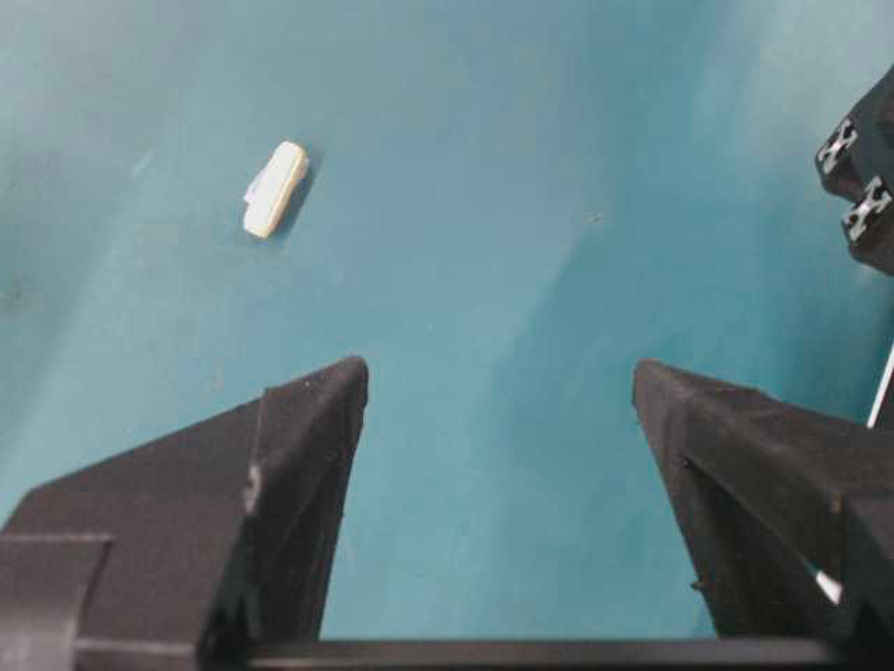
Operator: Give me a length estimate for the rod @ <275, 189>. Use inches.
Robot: 0.9
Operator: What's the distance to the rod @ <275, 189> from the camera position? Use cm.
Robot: 21.2
